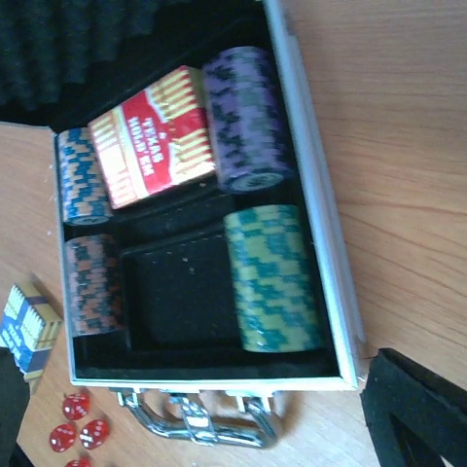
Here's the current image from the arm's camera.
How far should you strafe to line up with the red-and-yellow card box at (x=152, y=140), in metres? left by 0.027
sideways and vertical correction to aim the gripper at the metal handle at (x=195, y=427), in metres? right by 0.002, down by 0.135
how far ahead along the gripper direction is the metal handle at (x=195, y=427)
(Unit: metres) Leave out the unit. 0.085
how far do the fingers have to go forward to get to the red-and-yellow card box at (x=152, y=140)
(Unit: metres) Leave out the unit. 0.175
